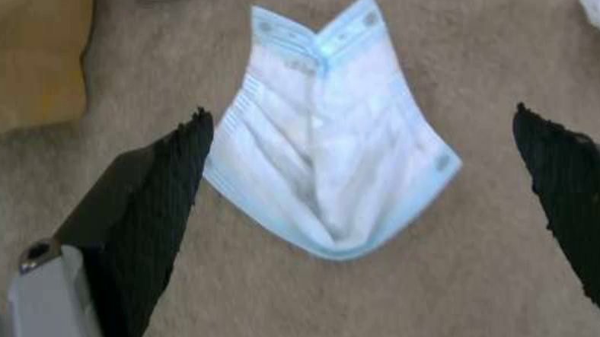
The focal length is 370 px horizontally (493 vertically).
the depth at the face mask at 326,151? Looks like 19.5 cm.
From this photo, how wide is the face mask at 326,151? 11.0 cm wide.
